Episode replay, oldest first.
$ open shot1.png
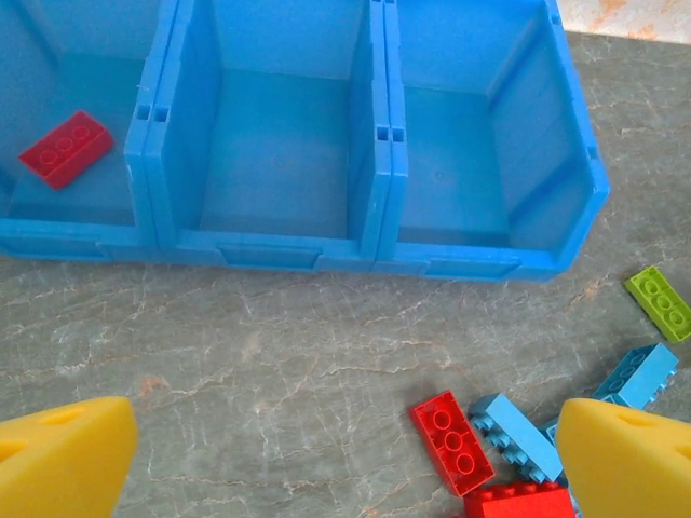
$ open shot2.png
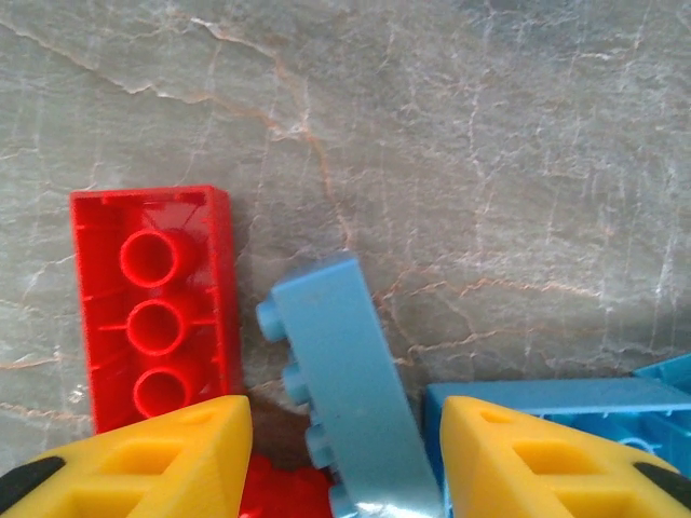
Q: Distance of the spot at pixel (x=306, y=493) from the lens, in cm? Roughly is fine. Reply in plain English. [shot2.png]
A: The spot at pixel (x=306, y=493) lies at roughly 11cm from the camera.
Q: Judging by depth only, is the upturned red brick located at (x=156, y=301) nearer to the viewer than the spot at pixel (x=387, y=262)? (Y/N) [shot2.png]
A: Y
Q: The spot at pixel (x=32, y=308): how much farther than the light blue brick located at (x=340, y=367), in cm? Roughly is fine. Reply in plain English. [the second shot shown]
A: The depth of the spot at pixel (x=32, y=308) exceeds that of the light blue brick located at (x=340, y=367) by 3cm.
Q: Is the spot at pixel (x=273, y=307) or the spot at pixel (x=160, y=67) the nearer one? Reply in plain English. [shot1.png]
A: Between the spot at pixel (x=273, y=307) and the spot at pixel (x=160, y=67), the one more in the foreground is the spot at pixel (x=160, y=67).
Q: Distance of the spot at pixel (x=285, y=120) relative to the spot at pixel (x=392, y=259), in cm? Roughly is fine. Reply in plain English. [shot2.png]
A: The estimated distance from the spot at pixel (x=285, y=120) to the spot at pixel (x=392, y=259) is 5cm.
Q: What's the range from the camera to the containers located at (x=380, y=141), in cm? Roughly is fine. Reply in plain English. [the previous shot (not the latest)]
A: Along the camera's viewing axis, the containers located at (x=380, y=141) is 28cm out.
